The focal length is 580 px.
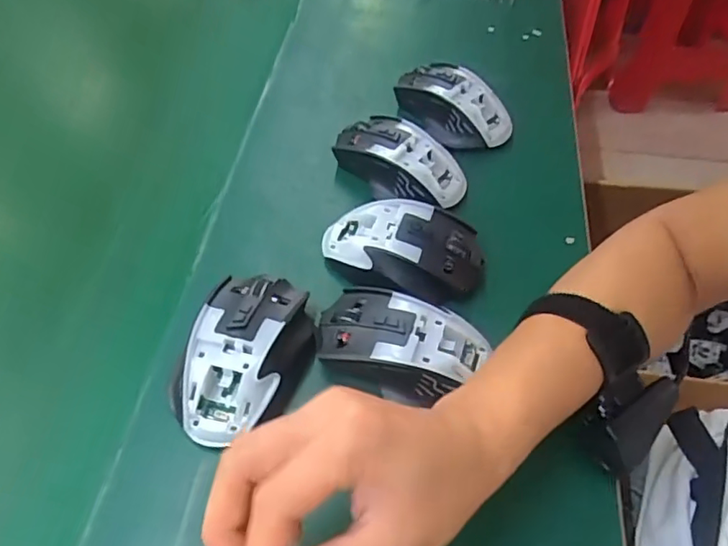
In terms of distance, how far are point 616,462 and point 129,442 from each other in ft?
0.949

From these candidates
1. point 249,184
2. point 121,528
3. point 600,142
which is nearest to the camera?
point 121,528

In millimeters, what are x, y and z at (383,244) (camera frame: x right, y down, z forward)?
(14, -20, 405)

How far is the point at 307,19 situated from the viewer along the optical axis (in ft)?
2.068

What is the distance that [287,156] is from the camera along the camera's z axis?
509mm

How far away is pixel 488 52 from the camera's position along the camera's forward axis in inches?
24.87

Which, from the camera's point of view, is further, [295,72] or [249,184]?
[295,72]

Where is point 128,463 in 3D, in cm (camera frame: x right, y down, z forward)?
(-13.8, 11.2, 35.1)

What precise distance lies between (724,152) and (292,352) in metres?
1.770

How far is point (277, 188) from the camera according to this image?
0.495m

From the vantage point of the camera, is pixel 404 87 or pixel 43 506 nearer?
pixel 43 506

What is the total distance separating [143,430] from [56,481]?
5.5 centimetres

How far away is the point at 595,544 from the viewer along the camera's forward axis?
31.6 cm

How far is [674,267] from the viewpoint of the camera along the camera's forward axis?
34.1cm

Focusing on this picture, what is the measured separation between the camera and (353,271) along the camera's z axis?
1.361ft

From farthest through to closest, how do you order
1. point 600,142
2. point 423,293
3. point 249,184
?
point 600,142 → point 249,184 → point 423,293

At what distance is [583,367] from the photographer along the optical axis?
312mm

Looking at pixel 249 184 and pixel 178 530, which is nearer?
pixel 178 530

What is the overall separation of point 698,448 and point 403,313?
0.249 m

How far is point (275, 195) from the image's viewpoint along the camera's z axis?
0.492 meters

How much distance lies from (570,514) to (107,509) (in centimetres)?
26.2

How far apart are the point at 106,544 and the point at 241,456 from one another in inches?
5.61

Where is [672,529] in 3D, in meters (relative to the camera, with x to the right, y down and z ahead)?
(0.212, 0.177, 0.386)
